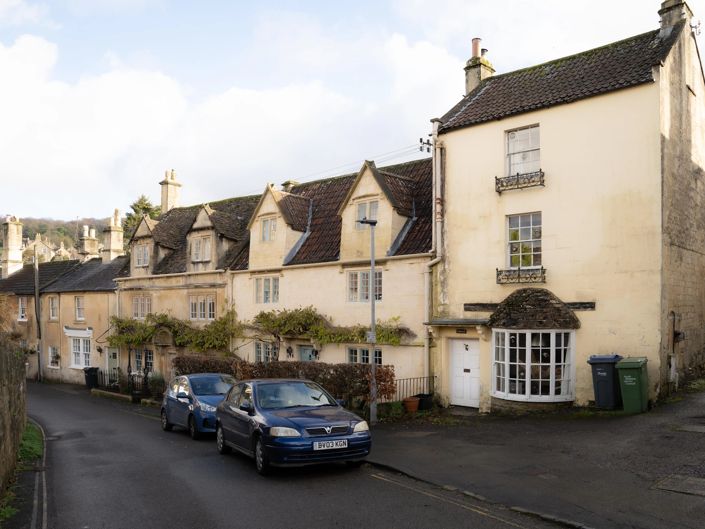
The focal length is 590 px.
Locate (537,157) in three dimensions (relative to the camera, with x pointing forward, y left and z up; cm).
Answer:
(1764, -561, 325)

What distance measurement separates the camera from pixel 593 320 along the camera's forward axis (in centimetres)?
1606

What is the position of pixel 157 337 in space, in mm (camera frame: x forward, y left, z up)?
(31085, 10296, -3841)

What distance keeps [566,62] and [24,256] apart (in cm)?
6242

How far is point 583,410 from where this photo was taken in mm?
15695

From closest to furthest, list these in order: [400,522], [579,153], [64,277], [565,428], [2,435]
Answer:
[400,522] < [2,435] < [565,428] < [579,153] < [64,277]

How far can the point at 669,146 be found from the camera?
1603 centimetres

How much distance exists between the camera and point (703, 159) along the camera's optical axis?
1969 cm

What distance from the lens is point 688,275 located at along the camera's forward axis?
58.7 ft

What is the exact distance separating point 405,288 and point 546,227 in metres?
5.46

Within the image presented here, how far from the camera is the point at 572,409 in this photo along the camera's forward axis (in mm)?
15963

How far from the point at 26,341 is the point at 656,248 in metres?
41.1

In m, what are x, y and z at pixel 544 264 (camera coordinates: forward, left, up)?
(17.14, -5.65, 0.01)

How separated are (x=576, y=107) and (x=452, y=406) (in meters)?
9.96

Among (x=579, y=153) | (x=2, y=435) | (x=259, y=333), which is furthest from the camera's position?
(x=259, y=333)

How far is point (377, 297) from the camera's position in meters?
21.5

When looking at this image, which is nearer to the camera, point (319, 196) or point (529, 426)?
point (529, 426)

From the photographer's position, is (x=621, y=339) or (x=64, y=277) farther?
(x=64, y=277)

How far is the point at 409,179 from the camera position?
23439 mm

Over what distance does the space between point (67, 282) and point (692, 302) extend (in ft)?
121

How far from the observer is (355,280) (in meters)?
22.6

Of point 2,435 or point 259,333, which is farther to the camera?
point 259,333

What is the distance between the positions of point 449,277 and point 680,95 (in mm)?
8840
